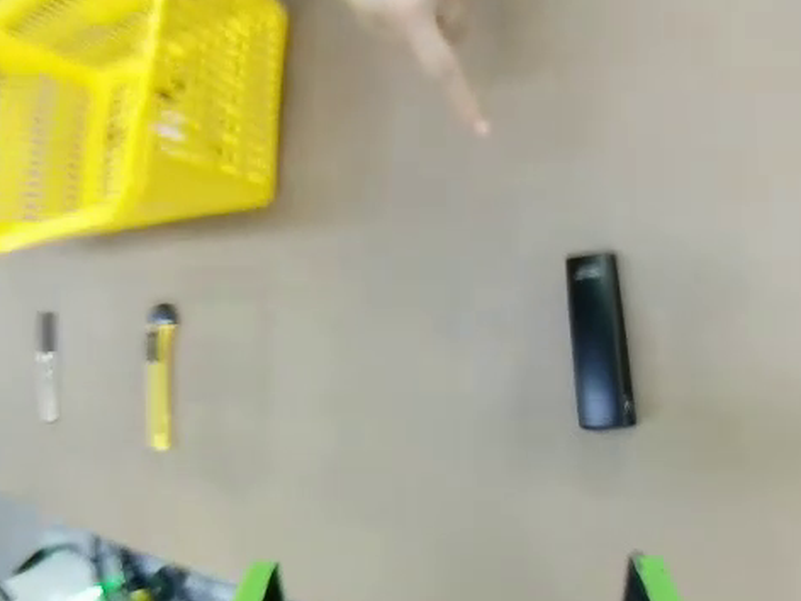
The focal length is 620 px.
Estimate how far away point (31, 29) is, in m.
0.438
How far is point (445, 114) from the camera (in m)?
0.435
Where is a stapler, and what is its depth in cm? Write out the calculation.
Position in the image: (598, 342)
Opposite edges: (590, 253), (608, 430)
Apparent size = sqrt((608 - 590)^2 + (430 - 253)^2) = 178 px
Physical size ≈ 11.0 cm
Distance from the camera = focal length * physical size / apparent size = 620 * 11.0 / 178 = 38.3 cm
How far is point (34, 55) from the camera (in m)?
0.481
